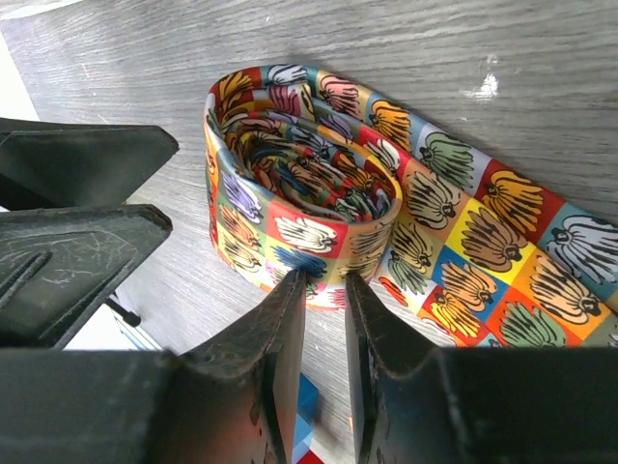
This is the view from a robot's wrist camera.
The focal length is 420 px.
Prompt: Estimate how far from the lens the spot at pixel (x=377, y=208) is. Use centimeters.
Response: 14.3 centimeters

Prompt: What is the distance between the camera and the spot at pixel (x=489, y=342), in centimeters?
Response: 13.5 centimeters

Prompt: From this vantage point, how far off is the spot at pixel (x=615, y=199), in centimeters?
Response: 9.7 centimeters

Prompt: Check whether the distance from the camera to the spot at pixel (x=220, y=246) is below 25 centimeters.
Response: yes

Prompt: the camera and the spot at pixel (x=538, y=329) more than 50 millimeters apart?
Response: yes

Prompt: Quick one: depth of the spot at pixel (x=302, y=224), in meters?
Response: 0.122 meters

